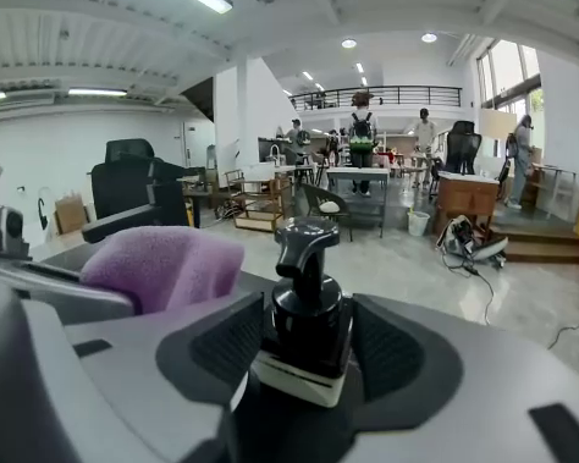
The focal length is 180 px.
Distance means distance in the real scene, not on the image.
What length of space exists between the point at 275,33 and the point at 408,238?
343.9 centimetres

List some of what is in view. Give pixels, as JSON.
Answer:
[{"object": "dispenser", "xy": [305, 312]}]

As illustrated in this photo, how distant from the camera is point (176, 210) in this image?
263 mm

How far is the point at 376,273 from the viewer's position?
4.878 ft

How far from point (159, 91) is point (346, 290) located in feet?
18.554

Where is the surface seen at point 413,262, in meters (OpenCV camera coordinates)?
(1.149, 0.316, 1.525)

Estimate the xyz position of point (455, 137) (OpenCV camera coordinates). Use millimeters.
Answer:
(2048, -1105, 1584)

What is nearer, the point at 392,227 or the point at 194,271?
the point at 194,271

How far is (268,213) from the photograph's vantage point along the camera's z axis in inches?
104.03

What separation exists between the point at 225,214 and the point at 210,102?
3.282m

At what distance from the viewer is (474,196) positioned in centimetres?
137.6

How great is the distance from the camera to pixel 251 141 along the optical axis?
275.1 centimetres

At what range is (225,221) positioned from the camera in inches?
110.32

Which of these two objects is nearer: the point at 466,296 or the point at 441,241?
the point at 466,296

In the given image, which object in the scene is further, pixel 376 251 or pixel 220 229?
pixel 220 229

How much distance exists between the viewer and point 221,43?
2.052 metres

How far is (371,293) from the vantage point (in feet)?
4.192

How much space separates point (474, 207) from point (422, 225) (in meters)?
0.632
